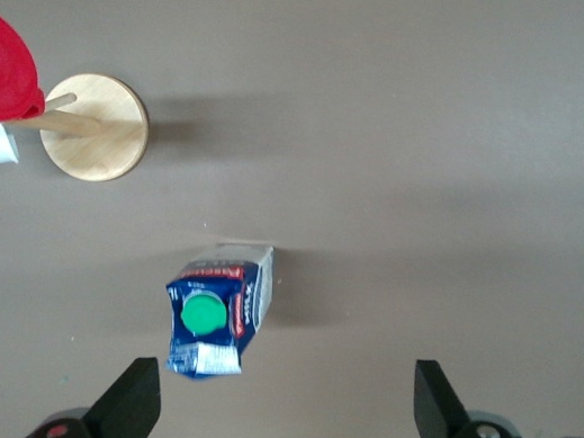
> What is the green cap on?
The blue and white carton
> How far is the spot at pixel 61,39 from where the picture was taken?
Around 524 mm.
> Estimate how far the milk near 218,313 lies from the spot at pixel 460,123 in the physical scene.
363 mm or so.
> Please report the distance between the lens and the spot at pixel 186,349.
The depth is 359 mm.
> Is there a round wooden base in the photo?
Yes, there is a round, light wooden base.
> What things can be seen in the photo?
A blue and white carton with a green cap, a wooden stand with a round base, part of a red object, a bit of something pale at the left edge, and two black gripper fingers.
